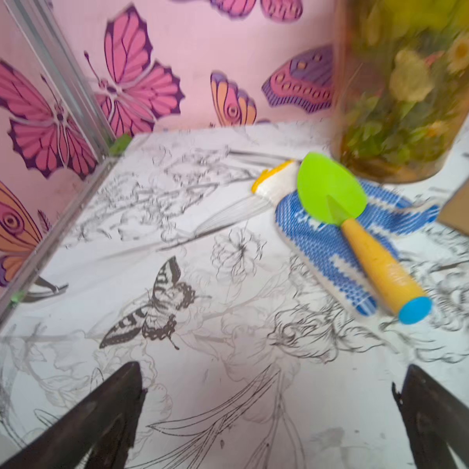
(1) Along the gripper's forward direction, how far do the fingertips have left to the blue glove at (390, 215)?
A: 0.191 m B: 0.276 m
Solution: A
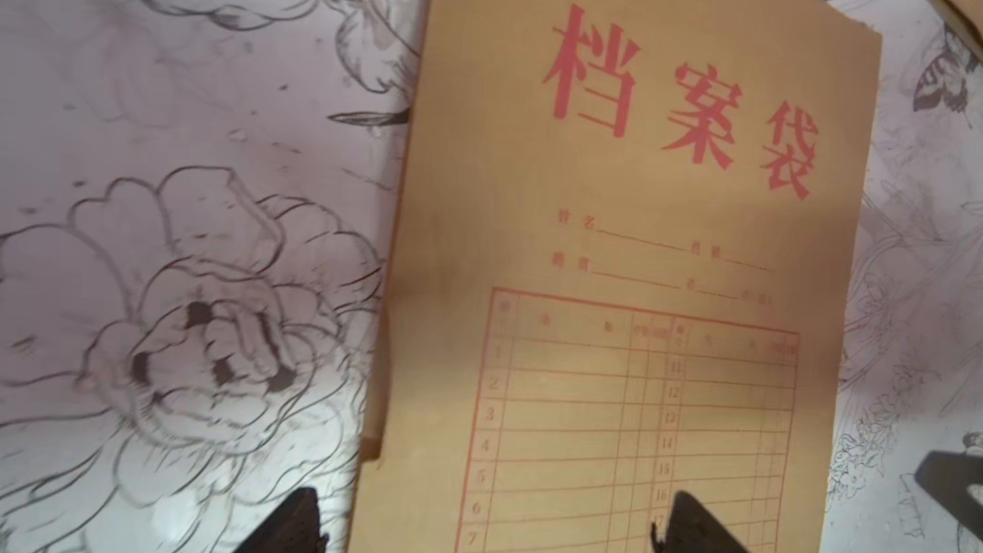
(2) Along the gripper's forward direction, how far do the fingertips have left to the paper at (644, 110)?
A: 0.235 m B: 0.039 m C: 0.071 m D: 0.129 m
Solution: D
